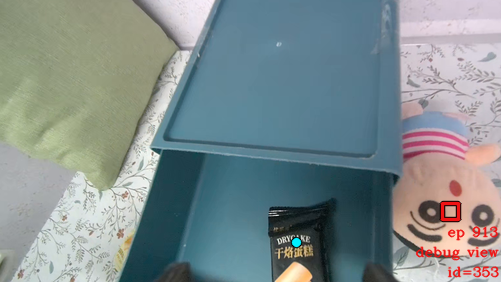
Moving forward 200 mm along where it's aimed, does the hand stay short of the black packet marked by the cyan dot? No.
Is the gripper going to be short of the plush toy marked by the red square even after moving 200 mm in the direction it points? No.
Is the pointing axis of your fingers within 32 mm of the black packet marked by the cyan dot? No.
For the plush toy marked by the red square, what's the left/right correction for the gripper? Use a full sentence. Compared with the fingertips, the plush toy marked by the red square sits off to the side by 172 mm to the right.
